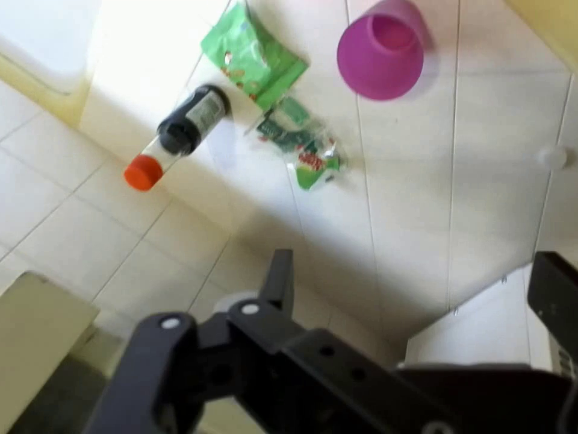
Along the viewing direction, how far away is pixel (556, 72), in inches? Somewhere near 16.1 inches.
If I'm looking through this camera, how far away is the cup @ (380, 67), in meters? Looks like 0.397 meters.
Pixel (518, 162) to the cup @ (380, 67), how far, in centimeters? Just about 20.9 centimeters.
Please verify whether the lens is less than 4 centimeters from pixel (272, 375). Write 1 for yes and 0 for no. 0
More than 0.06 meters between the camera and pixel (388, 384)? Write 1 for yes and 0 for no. 1
